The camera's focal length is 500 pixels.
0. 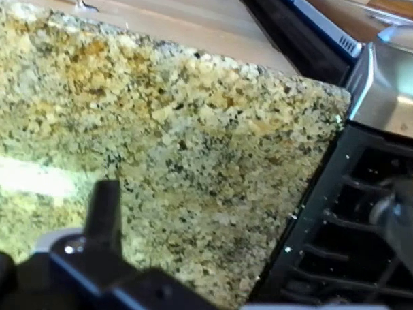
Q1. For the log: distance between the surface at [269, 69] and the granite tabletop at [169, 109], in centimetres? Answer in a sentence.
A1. It comes to 13 cm.

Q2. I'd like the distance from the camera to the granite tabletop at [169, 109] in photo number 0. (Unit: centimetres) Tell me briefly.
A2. Maybe 61 cm.

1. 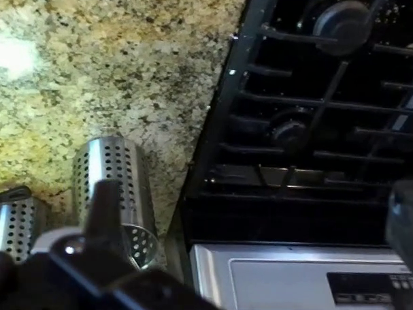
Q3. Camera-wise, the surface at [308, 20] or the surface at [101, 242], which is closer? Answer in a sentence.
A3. The surface at [101, 242] is the nearer one.

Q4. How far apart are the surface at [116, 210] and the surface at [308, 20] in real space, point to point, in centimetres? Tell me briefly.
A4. 62 cm or so.

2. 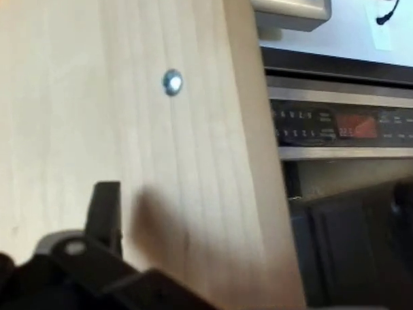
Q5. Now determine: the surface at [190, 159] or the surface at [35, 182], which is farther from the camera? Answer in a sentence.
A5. The surface at [35, 182] is the more distant one.

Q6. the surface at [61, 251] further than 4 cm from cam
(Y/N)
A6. Y

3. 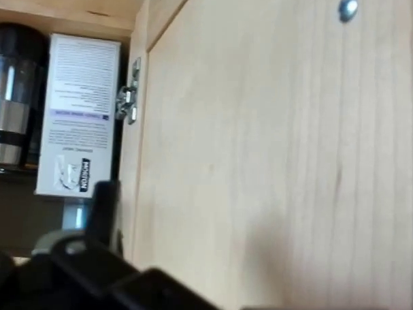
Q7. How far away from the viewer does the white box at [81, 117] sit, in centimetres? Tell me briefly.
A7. 49 cm from the camera.

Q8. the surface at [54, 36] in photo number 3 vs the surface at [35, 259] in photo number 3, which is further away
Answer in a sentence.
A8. The surface at [54, 36] in photo number 3 is further away.

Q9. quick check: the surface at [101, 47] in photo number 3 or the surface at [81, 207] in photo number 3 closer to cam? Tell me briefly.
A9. The surface at [101, 47] in photo number 3.

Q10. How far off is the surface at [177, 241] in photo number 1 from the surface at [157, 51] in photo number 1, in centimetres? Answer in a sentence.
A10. It comes to 34 cm.

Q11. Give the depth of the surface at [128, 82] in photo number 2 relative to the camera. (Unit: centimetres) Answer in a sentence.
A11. The depth is 18 cm.

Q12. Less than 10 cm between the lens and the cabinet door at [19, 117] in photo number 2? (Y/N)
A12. N

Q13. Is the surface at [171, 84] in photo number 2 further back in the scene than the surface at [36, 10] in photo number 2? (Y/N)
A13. N

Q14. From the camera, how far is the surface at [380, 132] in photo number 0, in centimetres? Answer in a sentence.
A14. It's 64 cm away.

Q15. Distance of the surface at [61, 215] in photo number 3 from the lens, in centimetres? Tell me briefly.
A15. Around 66 cm.

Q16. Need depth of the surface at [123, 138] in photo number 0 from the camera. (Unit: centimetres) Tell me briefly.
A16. 62 cm from the camera.

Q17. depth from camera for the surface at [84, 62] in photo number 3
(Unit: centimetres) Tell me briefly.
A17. Close to 50 cm.

